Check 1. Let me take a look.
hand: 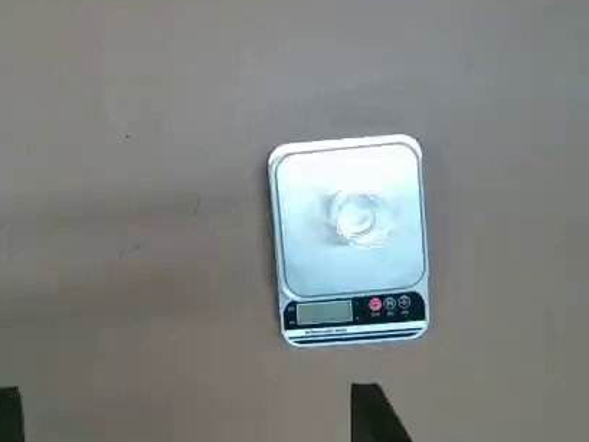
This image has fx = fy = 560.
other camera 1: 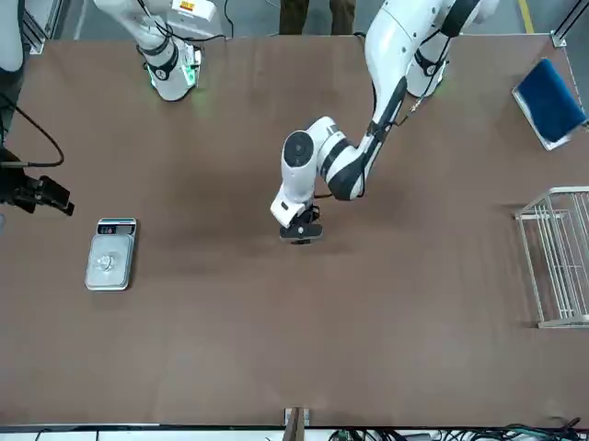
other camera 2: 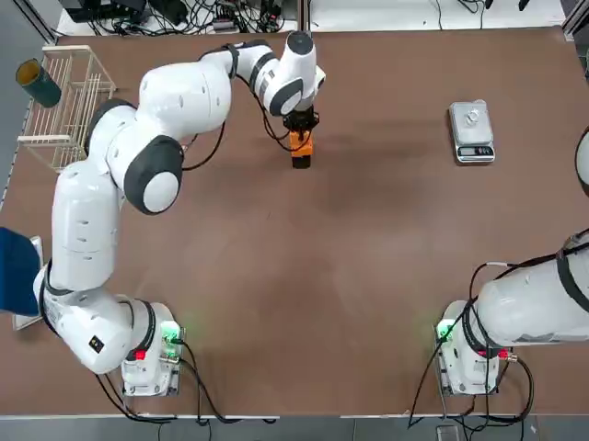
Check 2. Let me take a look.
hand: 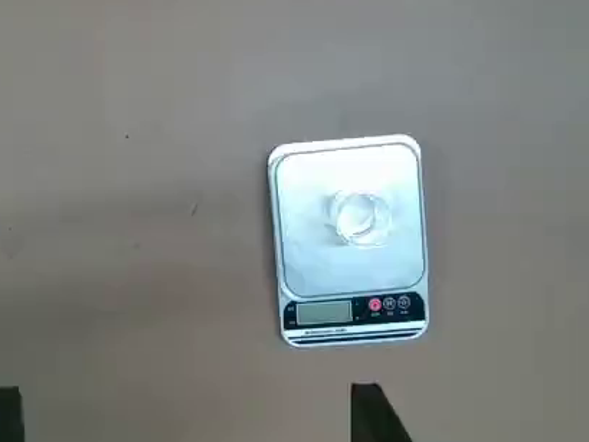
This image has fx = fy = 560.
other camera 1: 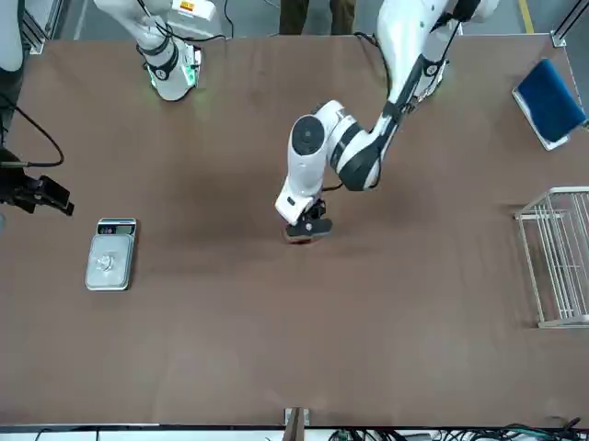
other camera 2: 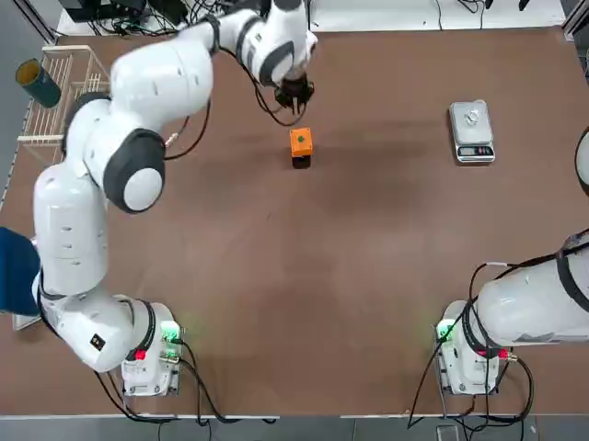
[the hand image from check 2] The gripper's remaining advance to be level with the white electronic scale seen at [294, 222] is 0.38 m.
